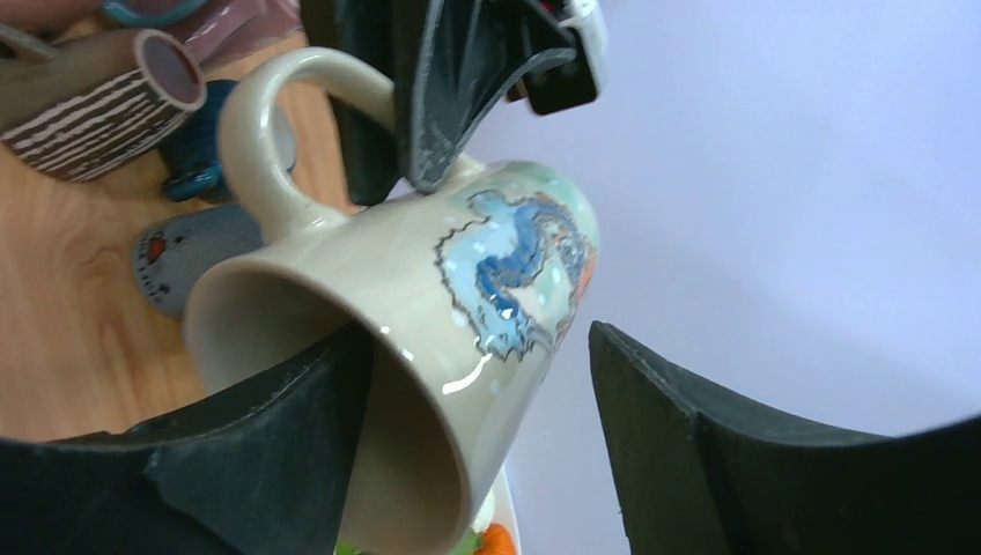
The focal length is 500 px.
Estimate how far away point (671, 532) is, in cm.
8.4
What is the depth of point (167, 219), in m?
0.31
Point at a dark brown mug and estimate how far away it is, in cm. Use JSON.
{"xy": [100, 93], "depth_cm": 23.8}
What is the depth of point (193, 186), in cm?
31.8
